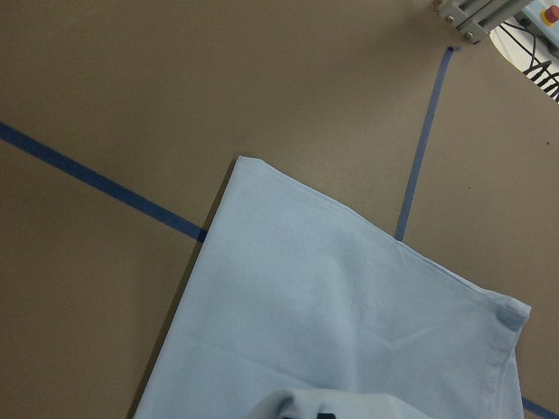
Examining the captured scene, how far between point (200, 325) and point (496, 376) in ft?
0.974

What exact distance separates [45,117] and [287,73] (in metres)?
0.206

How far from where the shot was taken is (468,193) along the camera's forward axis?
45.6 cm

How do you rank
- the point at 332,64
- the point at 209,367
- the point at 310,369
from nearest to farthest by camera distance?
the point at 209,367, the point at 310,369, the point at 332,64

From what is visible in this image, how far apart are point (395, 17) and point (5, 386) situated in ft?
1.604

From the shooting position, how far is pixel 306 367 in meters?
0.325

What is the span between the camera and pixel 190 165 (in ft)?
1.071

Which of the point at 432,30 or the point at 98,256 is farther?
the point at 432,30

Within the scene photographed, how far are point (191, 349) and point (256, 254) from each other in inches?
3.37

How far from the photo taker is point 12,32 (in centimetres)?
29.4

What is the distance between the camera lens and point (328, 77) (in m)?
0.410

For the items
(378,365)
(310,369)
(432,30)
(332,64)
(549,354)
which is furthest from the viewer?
(432,30)

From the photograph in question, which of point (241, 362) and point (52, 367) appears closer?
point (52, 367)

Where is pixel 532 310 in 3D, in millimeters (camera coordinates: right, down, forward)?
(275, 109, 453)

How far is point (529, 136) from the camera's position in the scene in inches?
20.95

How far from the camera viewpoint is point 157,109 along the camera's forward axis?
326 mm

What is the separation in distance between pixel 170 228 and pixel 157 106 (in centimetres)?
9.7

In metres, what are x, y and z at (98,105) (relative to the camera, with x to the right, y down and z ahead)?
(-0.132, -0.076, 0.308)

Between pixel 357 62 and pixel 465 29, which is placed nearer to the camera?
pixel 357 62

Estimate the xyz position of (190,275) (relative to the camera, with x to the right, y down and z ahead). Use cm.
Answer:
(-6.4, 4.8, 30.5)

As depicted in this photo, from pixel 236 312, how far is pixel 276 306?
34 millimetres

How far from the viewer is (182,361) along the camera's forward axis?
11.32 inches

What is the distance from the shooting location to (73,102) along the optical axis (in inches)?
11.83
